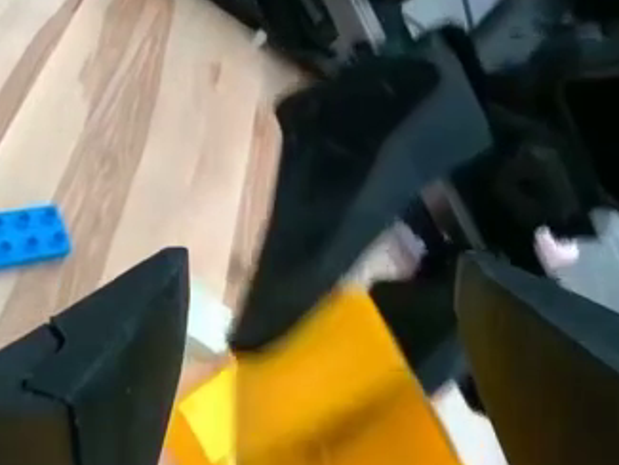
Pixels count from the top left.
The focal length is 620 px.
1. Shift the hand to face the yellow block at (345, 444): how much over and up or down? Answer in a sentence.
Relative to where the gripper currently aims, the yellow block at (345, 444) lies 0.3cm to the right and 2.3cm down.
